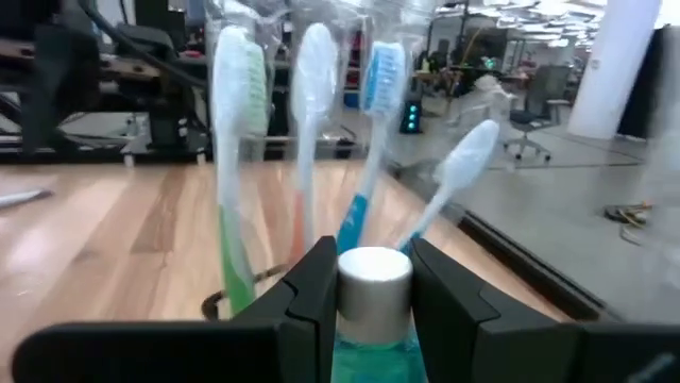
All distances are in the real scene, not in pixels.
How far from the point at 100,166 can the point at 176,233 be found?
244 millimetres

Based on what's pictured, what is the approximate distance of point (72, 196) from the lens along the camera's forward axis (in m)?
0.40

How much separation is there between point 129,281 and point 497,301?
29.1cm

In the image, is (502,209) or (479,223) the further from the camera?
(502,209)

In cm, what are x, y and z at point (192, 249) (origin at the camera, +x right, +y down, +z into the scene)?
(-13.7, 5.4, 32.0)

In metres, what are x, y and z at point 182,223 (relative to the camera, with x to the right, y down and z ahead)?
(-0.165, 0.033, 0.360)

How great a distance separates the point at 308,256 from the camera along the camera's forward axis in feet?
0.29

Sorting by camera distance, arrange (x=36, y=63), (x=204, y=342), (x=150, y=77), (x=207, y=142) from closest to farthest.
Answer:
(x=204, y=342) → (x=36, y=63) → (x=150, y=77) → (x=207, y=142)

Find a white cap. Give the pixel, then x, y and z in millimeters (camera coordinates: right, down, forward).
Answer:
[374, 285], at (8, 23, 83)

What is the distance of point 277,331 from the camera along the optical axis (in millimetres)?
37

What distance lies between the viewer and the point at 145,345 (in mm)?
35

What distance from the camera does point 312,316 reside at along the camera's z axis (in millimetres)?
61

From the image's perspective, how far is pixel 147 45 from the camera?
26.3 cm

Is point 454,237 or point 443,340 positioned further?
point 454,237

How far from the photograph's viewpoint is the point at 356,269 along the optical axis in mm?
87

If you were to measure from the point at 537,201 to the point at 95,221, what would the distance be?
9.735 ft

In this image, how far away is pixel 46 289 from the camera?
25.8 centimetres

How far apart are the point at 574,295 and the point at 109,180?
0.54 metres
